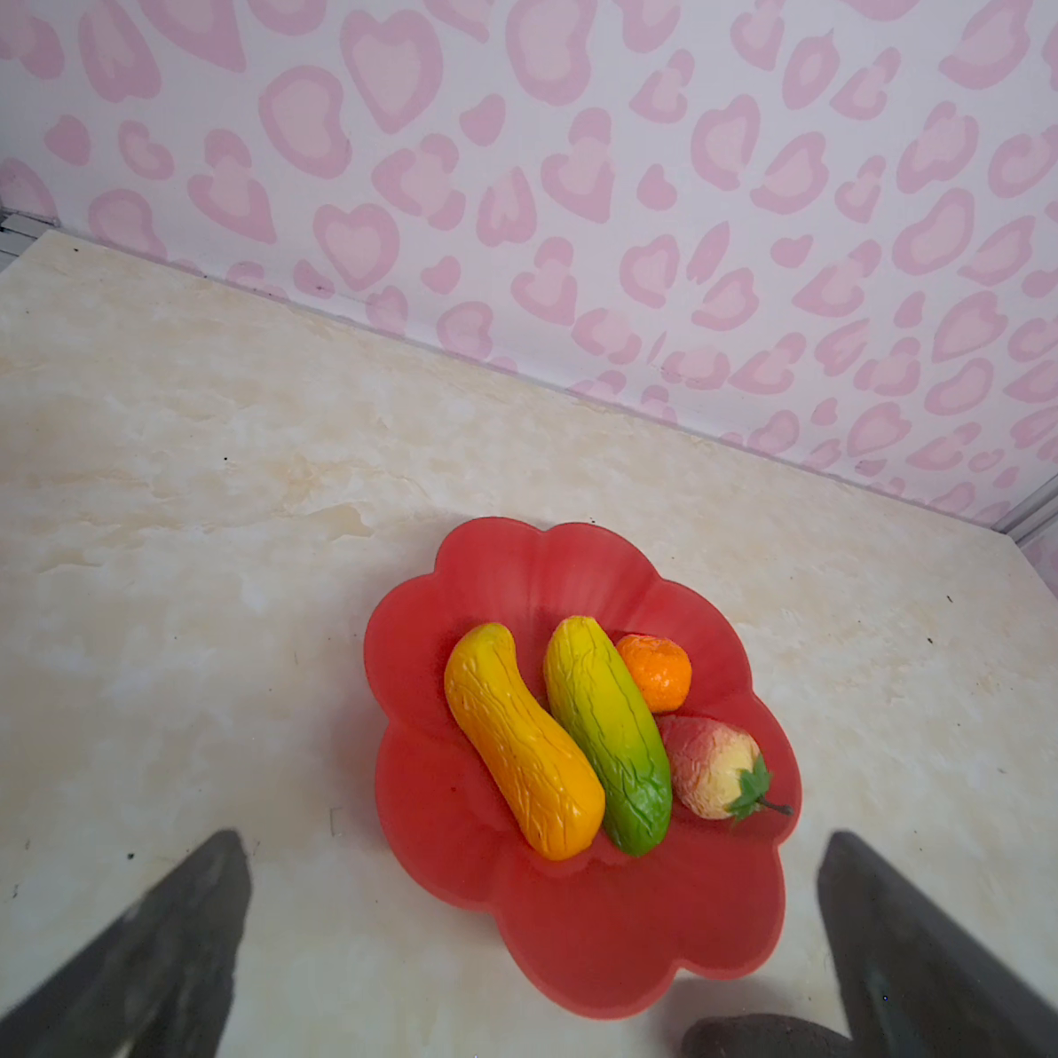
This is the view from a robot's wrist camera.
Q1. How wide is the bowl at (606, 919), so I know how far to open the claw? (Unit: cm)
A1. 24.5

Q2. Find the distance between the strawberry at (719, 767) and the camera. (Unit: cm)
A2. 31.8

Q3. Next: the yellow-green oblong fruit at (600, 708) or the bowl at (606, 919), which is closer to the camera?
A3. bowl

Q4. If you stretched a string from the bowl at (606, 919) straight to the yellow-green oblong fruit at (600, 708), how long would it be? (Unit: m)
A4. 0.093

